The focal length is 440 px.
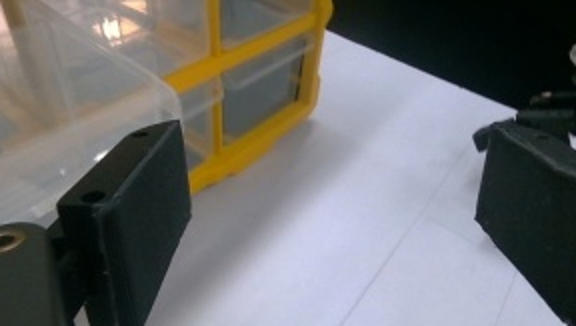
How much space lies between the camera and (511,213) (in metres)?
0.098

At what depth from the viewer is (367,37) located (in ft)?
3.620

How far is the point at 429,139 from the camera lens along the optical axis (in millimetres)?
477

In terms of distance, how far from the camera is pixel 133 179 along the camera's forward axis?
8.4 cm

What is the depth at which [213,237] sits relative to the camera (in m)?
0.347

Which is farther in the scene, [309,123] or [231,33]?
[309,123]

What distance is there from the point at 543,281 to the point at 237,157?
318 millimetres

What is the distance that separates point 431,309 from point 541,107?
222 millimetres

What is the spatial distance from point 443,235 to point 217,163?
0.679ft

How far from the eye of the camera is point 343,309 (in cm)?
30.9

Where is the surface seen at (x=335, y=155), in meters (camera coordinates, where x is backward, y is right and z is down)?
(-0.438, 0.048, -0.008)

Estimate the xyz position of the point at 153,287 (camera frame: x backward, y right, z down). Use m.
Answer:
(-0.091, -0.028, 0.026)

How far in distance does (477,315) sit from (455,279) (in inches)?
1.29

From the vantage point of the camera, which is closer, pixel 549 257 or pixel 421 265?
pixel 549 257

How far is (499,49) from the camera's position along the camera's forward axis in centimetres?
92.2

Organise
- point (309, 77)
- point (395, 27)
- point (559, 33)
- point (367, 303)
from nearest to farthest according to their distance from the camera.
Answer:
point (367, 303), point (309, 77), point (559, 33), point (395, 27)

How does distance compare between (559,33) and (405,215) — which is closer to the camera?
(405,215)

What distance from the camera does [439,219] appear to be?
0.387 metres

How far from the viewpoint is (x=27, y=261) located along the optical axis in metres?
0.068

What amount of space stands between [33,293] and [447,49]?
3.465ft

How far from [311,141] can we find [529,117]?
20.8 cm

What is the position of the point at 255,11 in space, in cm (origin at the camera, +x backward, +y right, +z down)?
(-33.7, -2.5, -11.5)

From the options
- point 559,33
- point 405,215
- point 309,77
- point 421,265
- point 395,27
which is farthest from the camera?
point 395,27
